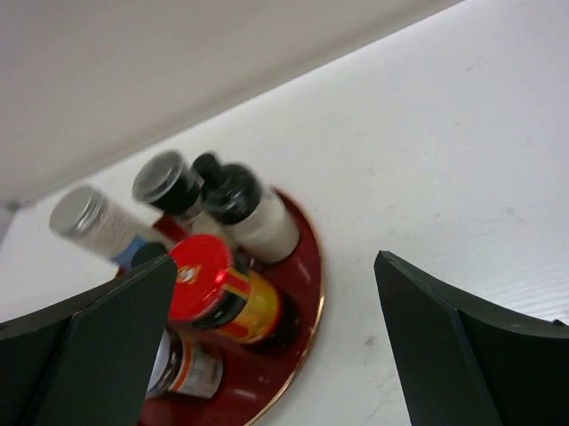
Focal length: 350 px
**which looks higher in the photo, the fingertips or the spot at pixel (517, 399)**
the fingertips

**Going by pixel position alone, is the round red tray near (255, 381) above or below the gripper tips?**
below

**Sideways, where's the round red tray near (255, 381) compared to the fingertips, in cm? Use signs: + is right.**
-2.4

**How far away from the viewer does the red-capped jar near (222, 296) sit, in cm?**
24.2

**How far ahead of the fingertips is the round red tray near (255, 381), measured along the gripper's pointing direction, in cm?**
1.1

